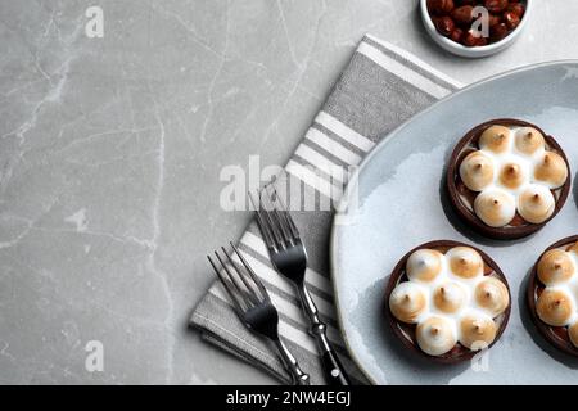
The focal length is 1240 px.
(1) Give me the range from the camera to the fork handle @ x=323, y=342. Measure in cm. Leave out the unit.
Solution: 79.8
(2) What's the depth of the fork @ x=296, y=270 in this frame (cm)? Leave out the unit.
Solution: 80.9
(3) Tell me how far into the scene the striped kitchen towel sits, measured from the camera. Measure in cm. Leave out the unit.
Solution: 82.3
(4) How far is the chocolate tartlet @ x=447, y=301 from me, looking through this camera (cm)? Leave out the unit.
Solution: 75.8
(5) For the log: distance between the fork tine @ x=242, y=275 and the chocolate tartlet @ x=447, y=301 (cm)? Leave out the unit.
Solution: 13.9
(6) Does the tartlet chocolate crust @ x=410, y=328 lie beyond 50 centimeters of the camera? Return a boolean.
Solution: true
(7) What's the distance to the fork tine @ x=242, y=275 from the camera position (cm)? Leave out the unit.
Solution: 80.9
